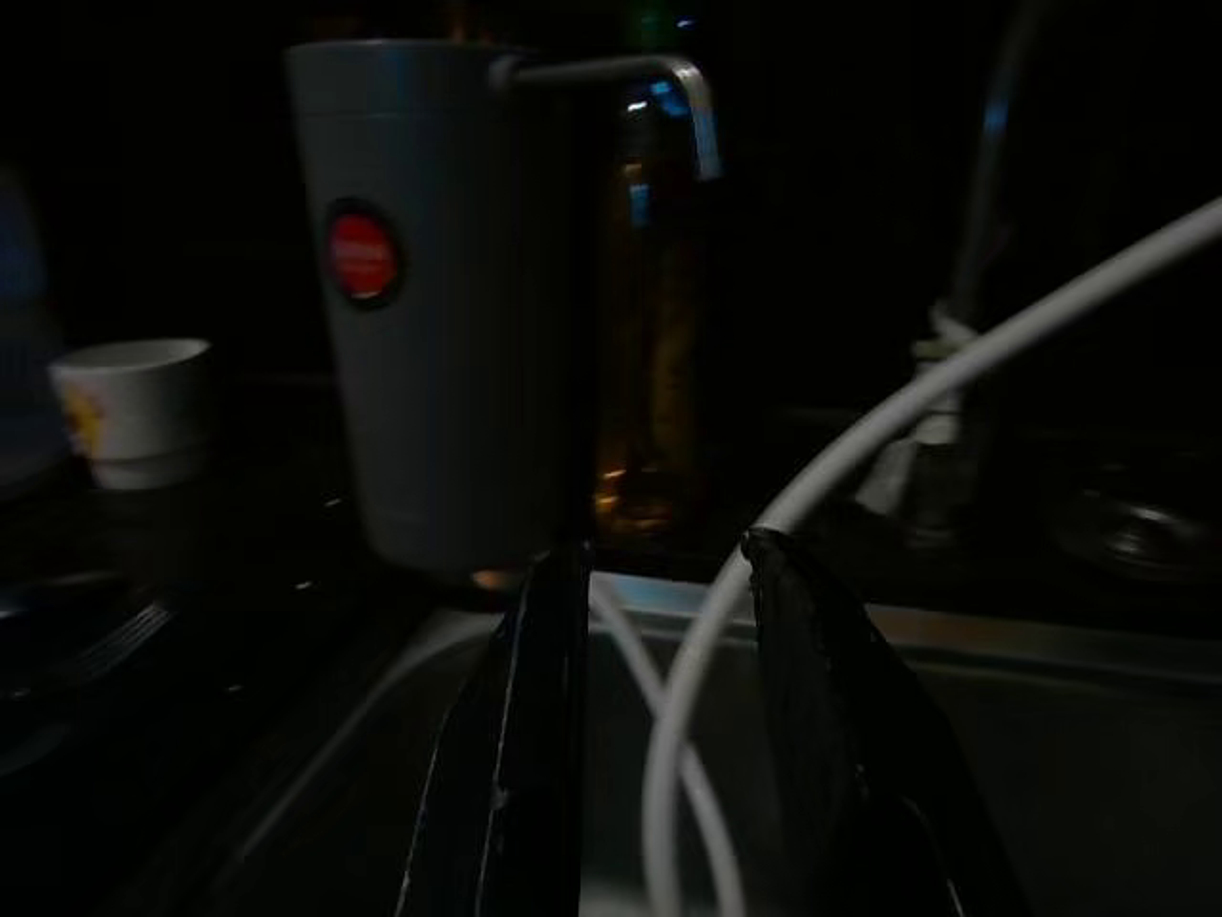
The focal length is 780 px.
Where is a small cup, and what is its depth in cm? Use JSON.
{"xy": [134, 396], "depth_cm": 46.1}
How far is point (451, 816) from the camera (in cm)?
6.3
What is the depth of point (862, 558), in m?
0.390
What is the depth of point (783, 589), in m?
0.093
